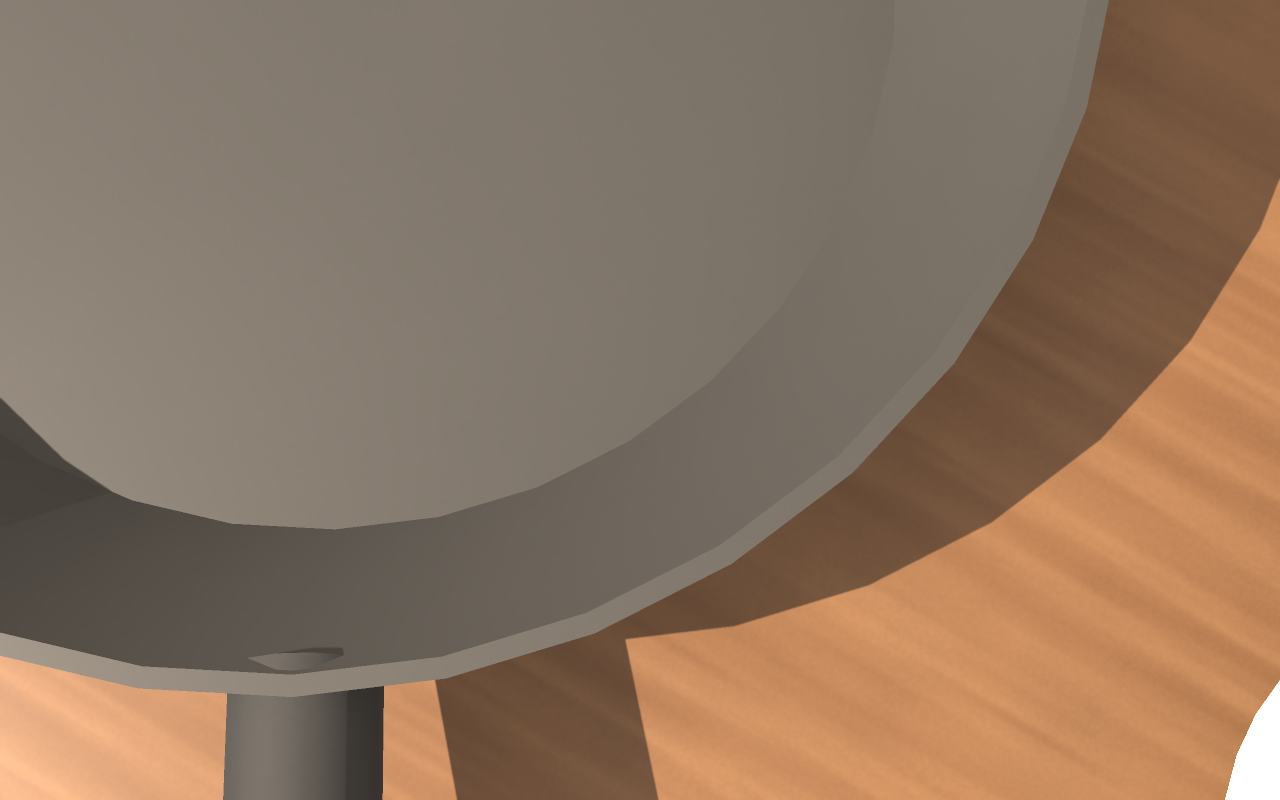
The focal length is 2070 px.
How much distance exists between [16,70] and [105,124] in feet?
0.06

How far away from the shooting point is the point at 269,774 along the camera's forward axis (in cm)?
27.7

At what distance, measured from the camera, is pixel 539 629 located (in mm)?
282

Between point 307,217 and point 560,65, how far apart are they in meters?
0.05

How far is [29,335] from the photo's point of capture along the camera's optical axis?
1.083 feet

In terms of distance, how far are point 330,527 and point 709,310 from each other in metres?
0.07

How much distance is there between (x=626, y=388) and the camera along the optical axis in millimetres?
329

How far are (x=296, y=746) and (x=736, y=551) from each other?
0.213ft

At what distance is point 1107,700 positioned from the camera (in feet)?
1.06

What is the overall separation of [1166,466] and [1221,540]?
0.01 m

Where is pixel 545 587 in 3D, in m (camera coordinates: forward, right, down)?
(0.292, -0.013, 0.026)

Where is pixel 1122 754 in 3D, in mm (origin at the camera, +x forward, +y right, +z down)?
(323, 75, 55)

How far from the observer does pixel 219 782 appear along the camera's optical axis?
323mm

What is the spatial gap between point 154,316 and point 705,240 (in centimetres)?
8.9

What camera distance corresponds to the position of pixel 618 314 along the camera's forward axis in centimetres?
33.1

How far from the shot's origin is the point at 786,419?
30.3 cm

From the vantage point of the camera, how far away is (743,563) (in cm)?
32.8

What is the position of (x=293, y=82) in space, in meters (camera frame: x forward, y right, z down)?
(0.337, -0.056, -0.052)
